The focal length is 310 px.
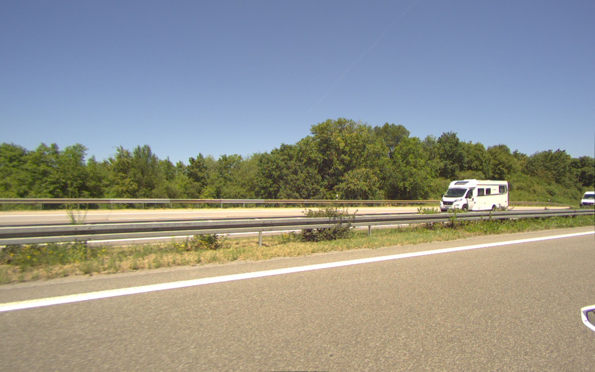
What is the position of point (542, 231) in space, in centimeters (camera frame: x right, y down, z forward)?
(969, 164, 1217)

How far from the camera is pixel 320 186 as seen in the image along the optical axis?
49735 mm

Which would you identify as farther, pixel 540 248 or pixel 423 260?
pixel 540 248

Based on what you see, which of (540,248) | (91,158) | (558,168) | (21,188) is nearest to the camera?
(540,248)

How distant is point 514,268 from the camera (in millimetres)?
5929

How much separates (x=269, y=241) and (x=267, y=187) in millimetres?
47073

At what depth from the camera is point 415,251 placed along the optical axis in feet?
24.6

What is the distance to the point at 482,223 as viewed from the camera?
40.5 ft

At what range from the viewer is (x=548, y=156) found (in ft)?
246

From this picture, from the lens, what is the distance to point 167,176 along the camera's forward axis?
6663cm

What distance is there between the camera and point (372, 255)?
692 centimetres

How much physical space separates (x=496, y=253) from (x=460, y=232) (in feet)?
12.5

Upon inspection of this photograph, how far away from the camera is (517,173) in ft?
223

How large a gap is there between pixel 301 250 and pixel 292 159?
53978 millimetres

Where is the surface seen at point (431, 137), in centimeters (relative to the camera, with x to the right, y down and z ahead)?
(2579, -964, 5979)

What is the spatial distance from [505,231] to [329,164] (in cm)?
4557

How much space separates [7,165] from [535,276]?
221 ft

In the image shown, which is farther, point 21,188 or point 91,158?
point 91,158

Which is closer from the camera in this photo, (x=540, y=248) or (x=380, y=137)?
(x=540, y=248)

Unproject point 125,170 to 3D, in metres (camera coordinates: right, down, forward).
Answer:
(-32.76, -3.26, 57.45)

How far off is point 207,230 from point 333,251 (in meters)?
3.07

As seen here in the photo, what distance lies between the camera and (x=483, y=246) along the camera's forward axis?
328 inches

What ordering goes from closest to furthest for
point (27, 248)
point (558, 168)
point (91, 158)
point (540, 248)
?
1. point (27, 248)
2. point (540, 248)
3. point (91, 158)
4. point (558, 168)
